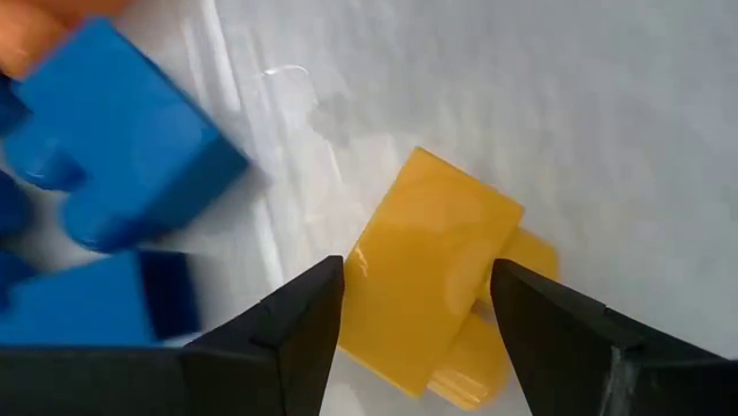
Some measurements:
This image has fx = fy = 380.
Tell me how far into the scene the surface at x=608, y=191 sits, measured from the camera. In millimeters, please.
130 mm.
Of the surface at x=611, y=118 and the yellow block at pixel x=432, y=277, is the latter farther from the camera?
No.
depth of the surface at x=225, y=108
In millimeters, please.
135 mm.
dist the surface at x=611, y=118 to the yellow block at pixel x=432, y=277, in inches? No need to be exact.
4 in.
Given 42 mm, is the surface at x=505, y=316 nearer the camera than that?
No.
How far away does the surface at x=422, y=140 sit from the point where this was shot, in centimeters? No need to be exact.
13 cm.
